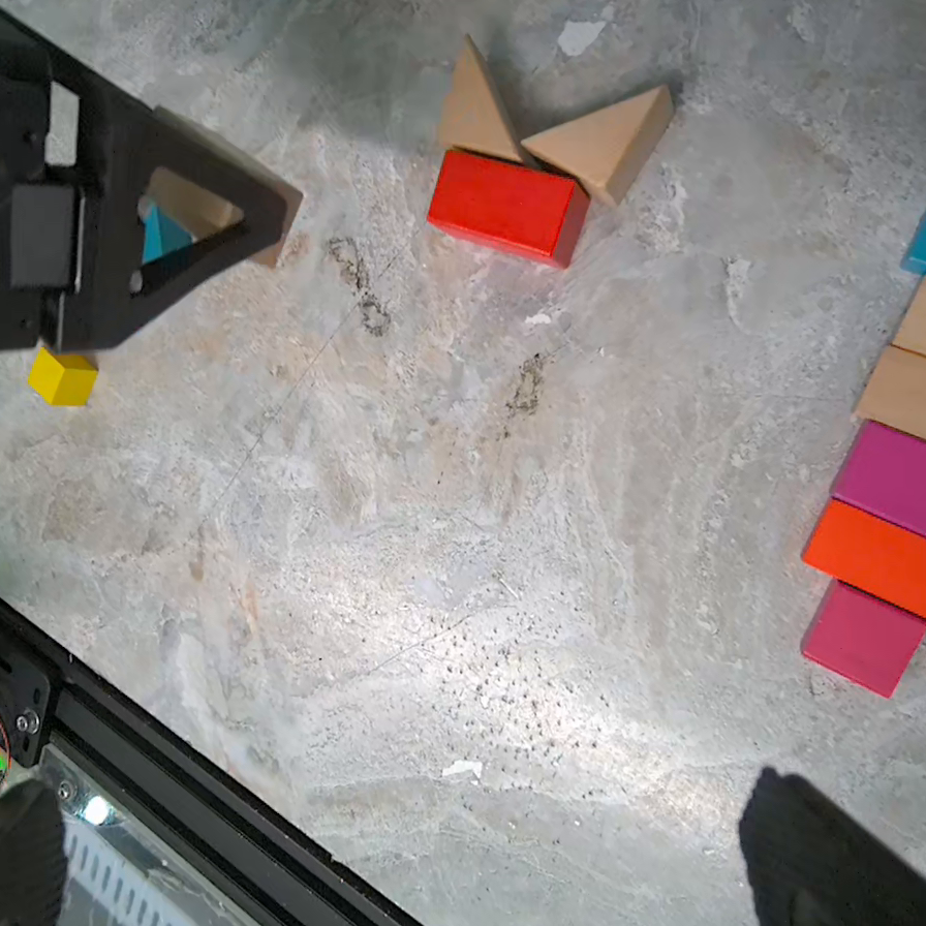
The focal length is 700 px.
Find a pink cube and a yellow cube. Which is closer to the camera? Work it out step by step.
Pink cube: pixel (861, 641), depth: about 25.3 cm
Yellow cube: pixel (61, 378), depth: about 40.7 cm
Compare the depths: 25.3 < 40.7
Closer to the camera: pink cube
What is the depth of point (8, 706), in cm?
46.2
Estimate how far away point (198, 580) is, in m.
0.40
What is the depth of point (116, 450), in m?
0.42
